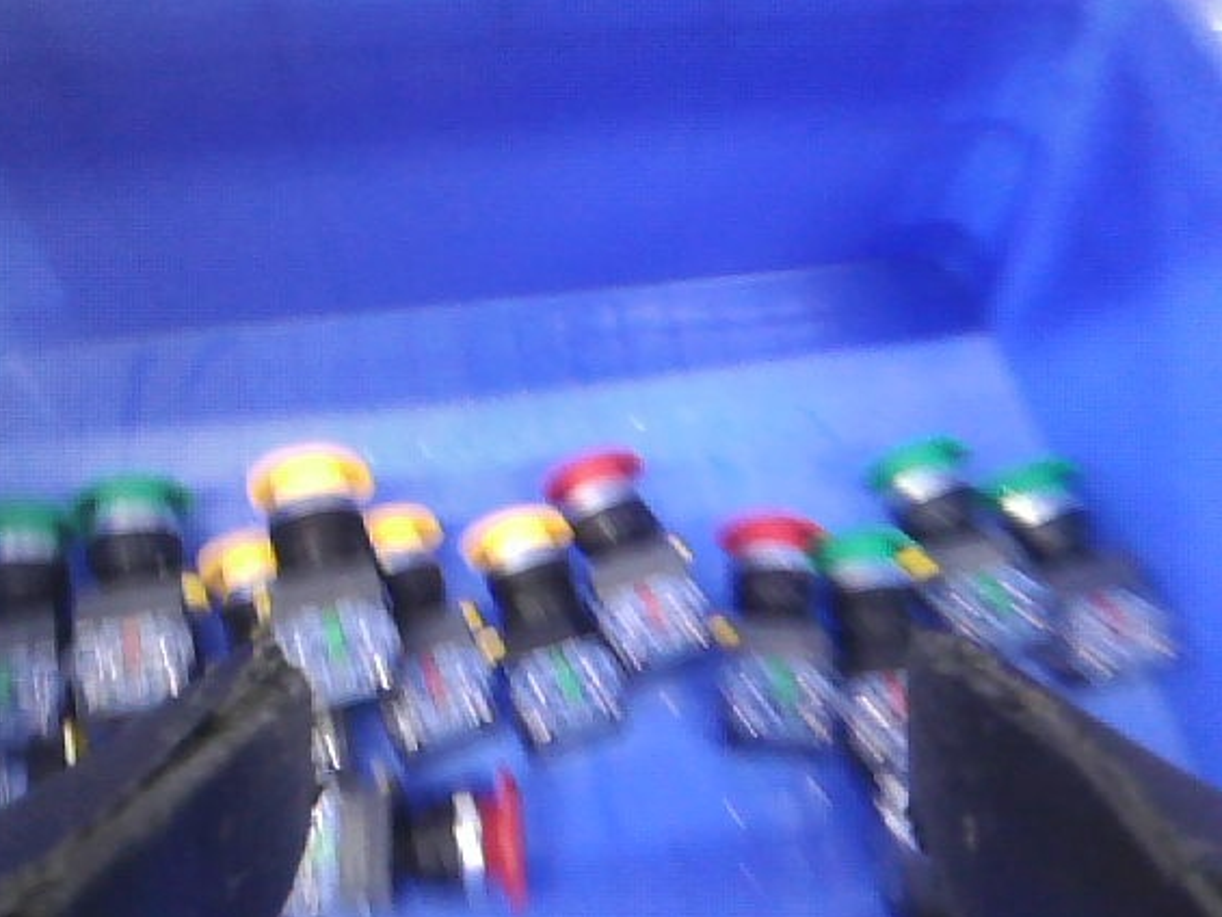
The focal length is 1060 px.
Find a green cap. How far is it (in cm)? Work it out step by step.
Location: (937, 450)
Endpoints: (867, 476), (963, 444)
Span in the image = √((963 - 867)² + (476 - 444)²) = 101 px
Real span ≈ 3.5 cm
Distance from the camera = focal length × real span / span in the image = 1060 × 3.5 / 101 = 36.7 cm
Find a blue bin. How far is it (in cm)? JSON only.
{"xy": [751, 238], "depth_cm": 43.7}
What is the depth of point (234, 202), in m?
0.366
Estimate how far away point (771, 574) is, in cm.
35.9
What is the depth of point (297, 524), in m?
0.326
